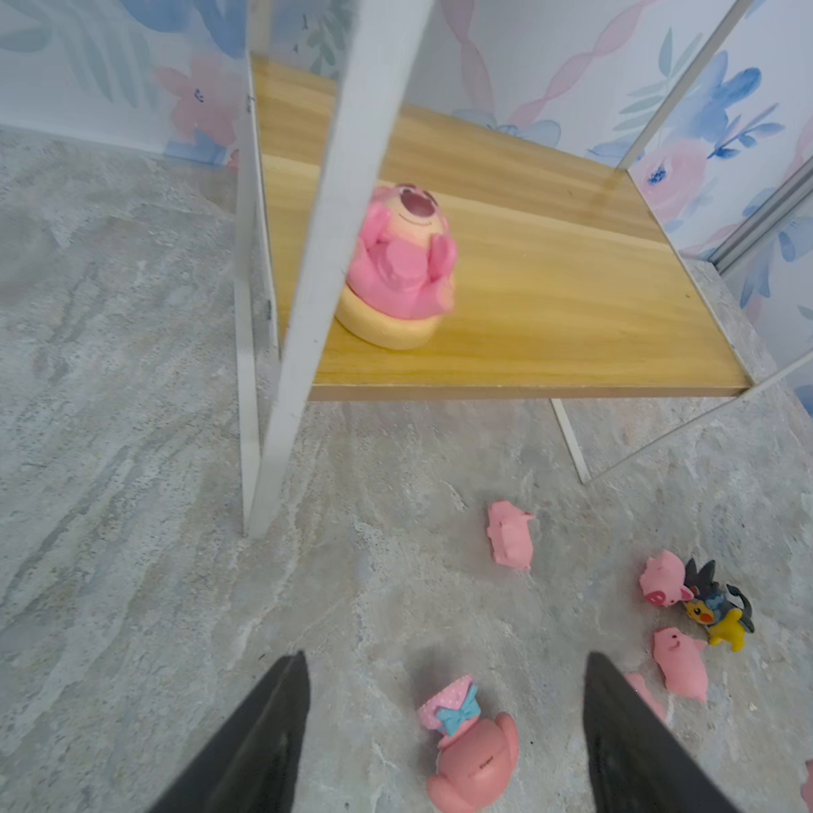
shift to point the jaws at the blue bow near x=450, y=715 - Right 0.4 centimetres and down 16.6 centimetres
fingertips to the pink bear figurine near x=677, y=650 along approach axis - 16.7 centimetres
the pink bear toy near x=663, y=588 depth along approach from the jaw tips - 20.1 centimetres
depth of the blue bow near x=450, y=715 - 25.3 centimetres
